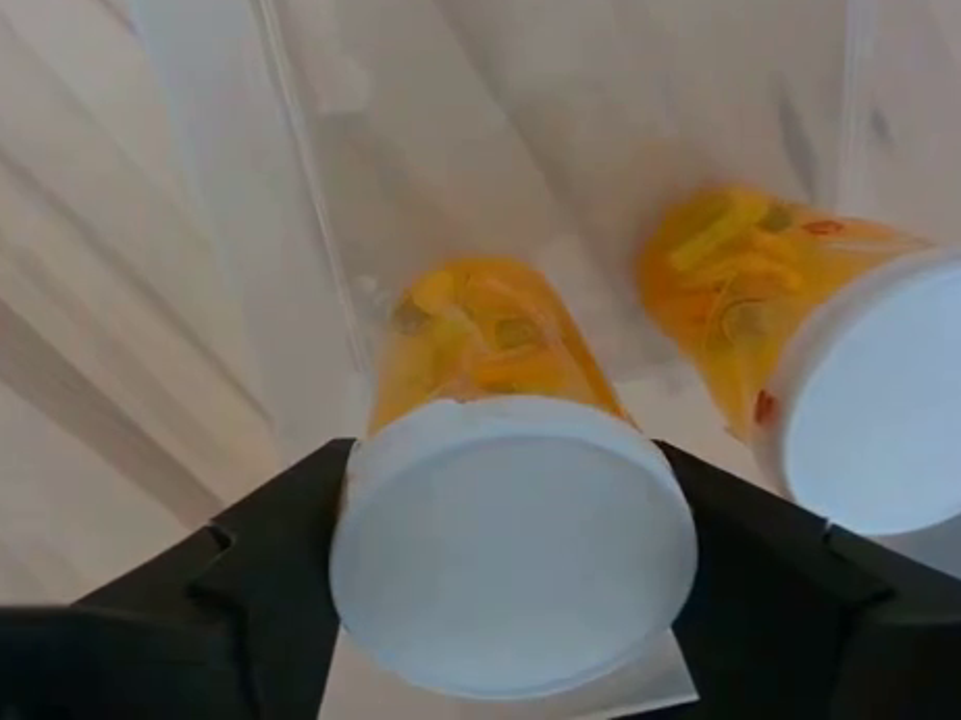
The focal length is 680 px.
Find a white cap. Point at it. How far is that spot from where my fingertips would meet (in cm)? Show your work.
Where the fingertips would meet: pixel (506, 462), depth ≈ 10.9 cm
White cap: pixel (512, 560), depth ≈ 7.7 cm
Ahead = object depth - fingertip depth = 7.7 - 10.9 = -3.2 cm
Right of the fingertips ≈ -0.2 cm
Down from the fingertips ≈ 0.6 cm
Total distance = sqrt(ahead^2 + right^2 + down^2) = sqrt((-3.2)^2 + (-0.2)^2 + 0.6^2) = 3.3 cm
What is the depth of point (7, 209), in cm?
14.5
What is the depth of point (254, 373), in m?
0.165
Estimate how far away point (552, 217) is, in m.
0.154
